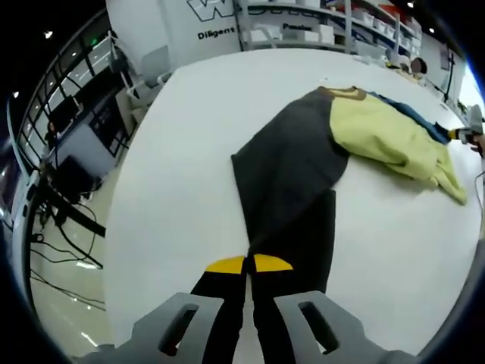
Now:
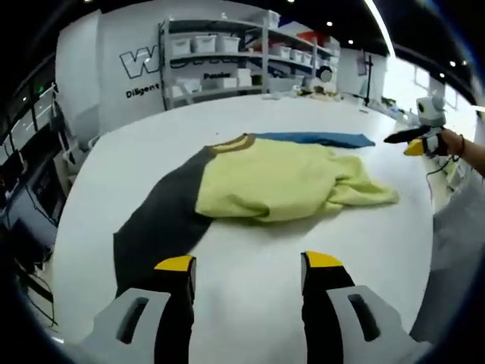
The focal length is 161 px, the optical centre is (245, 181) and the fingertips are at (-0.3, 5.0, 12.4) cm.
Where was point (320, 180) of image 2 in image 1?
[428, 154]
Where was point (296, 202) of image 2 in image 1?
[421, 164]
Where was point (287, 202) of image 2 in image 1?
[418, 161]
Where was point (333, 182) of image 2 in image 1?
[435, 160]
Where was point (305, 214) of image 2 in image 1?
[423, 177]
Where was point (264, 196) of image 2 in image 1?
[401, 148]
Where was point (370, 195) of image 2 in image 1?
[452, 186]
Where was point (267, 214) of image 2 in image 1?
[403, 165]
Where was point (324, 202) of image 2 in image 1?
[432, 174]
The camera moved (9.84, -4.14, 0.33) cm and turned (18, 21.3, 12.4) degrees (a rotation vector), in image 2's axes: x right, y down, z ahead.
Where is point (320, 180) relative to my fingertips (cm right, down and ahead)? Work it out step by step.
Match in image 1: (428, 154)
Lens distortion: too large to triangulate
Depth by eye ≈ 21.3 cm
Right of the camera ≈ 10.6 cm
Down from the camera ≈ -0.1 cm
From the fingertips = (right, down, depth) − fingertips = (10.6, -0.1, 21.3) − (-0.3, 5.0, 12.4) = (10.9, -5.1, 8.9) cm
Would the fingertips close on that exact spot? no
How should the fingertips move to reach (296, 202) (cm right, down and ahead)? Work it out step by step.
Match in image 1: (421, 164)
Lens distortion: too large to triangulate
Depth by eye ≈ 17.6 cm
Right of the camera ≈ 5.8 cm
Down from the camera ≈ 2.4 cm
From the fingertips = (right, down, depth) − fingertips = (5.8, 2.4, 17.6) − (-0.3, 5.0, 12.4) = (6.1, -2.6, 5.2) cm
Would the fingertips close on that exact spot? no
